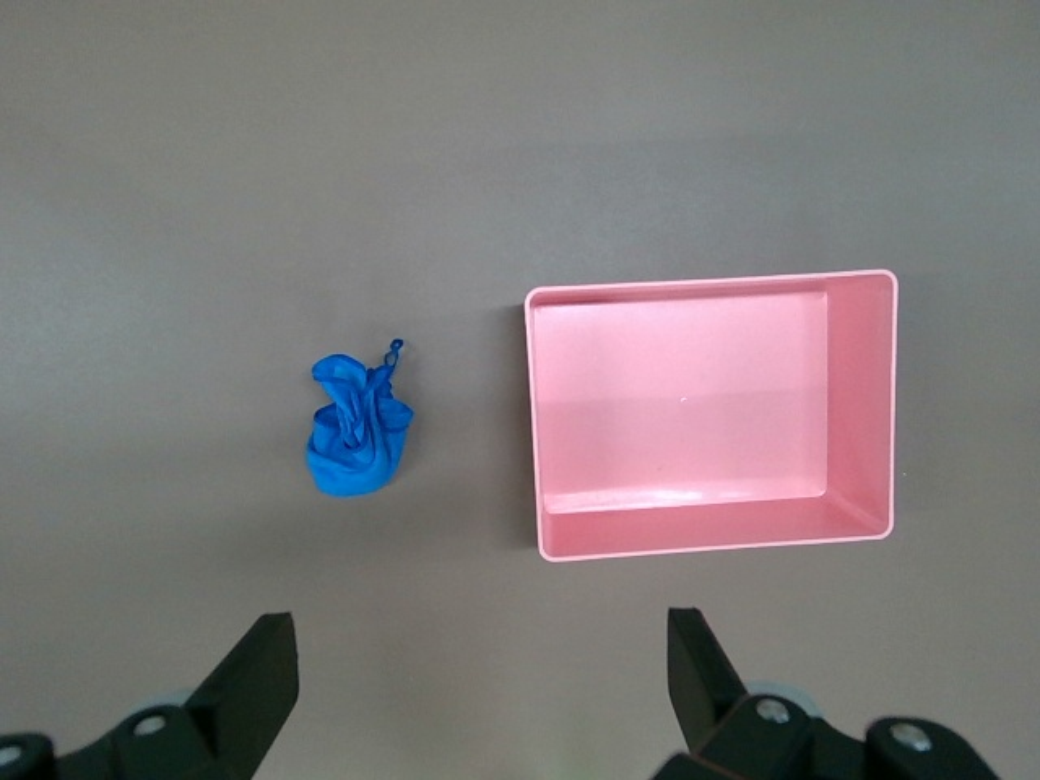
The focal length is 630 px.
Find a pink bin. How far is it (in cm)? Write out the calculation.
Pixel: (862, 408)
Edge pixels: (532, 425), (894, 405)
Size in the image = sqrt((894 - 532)**2 + (425 - 405)**2) = 363 px
Real size ~ 33.5 cm
Depth = focal length * real size / size in the image = 630 * 33.5 / 363 = 58.1 cm
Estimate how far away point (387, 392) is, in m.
0.61
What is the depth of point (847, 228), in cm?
62.3
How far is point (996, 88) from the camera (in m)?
0.61
